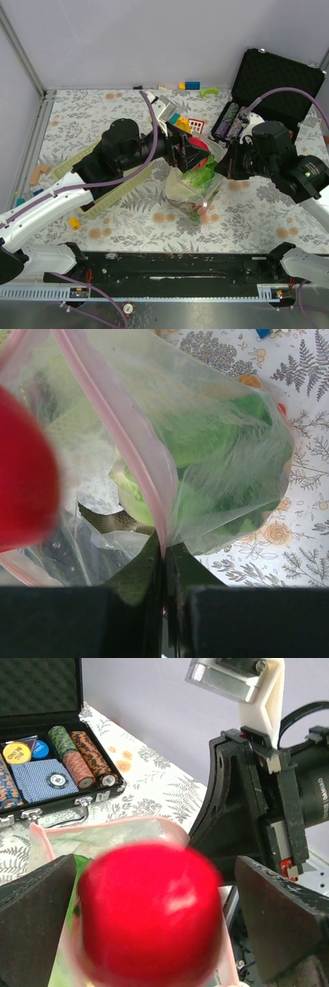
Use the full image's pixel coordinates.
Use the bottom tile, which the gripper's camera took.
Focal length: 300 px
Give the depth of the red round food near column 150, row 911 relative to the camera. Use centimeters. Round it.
11 cm
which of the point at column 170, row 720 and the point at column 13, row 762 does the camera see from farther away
The point at column 170, row 720
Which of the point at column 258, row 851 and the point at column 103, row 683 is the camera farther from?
The point at column 103, row 683
